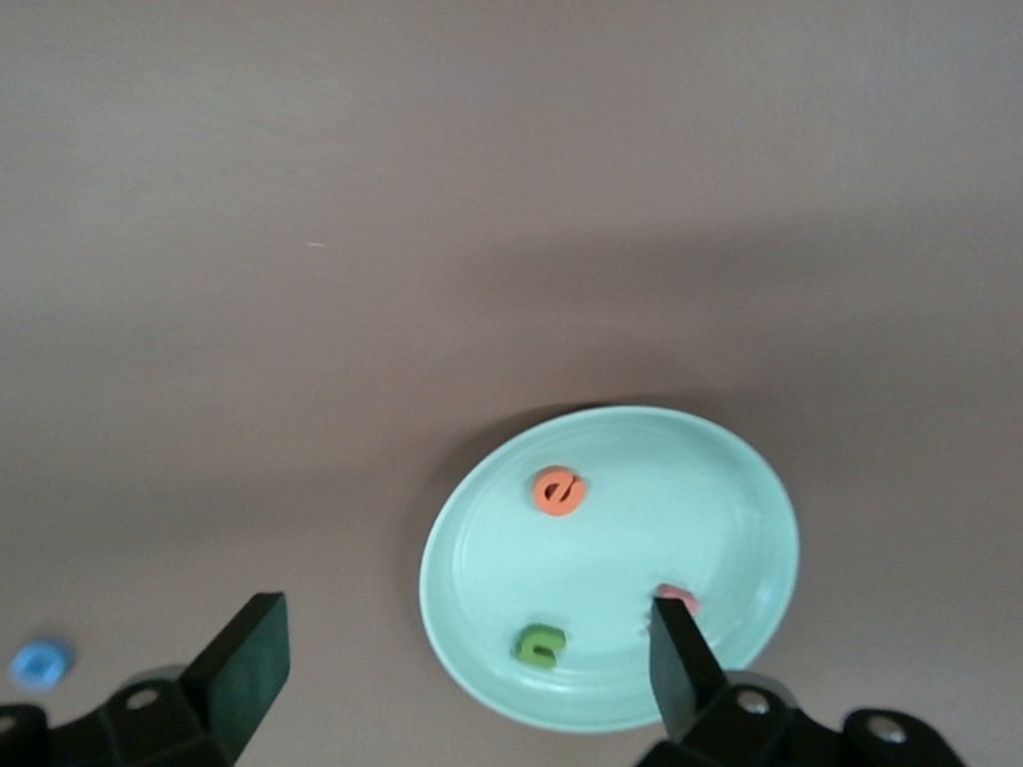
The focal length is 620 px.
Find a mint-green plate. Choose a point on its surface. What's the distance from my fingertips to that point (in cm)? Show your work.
Where the fingertips would meet: pixel (474, 611), depth ~ 16.4 cm
Mint-green plate: pixel (683, 510), depth ~ 33.4 cm
Ahead = object depth - fingertip depth = 33.4 - 16.4 = 17.0 cm
Right of the fingertips ~ 10.1 cm
Down from the fingertips ~ 0.8 cm
Total distance = sqrt(ahead**2 + right**2 + down**2) = sqrt(17.0**2 + 10.1**2 + 0.8**2) = 19.8 cm
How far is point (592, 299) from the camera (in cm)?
29.9
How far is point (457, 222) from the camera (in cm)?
28.4
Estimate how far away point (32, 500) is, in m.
0.311
